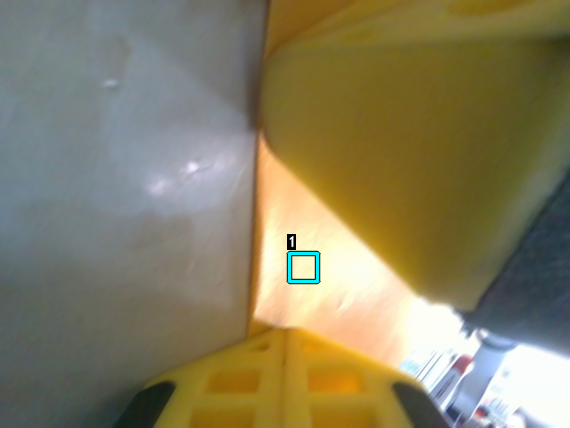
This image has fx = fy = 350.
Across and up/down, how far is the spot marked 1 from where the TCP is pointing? Right 0.5 centimetres and up 2.4 centimetres
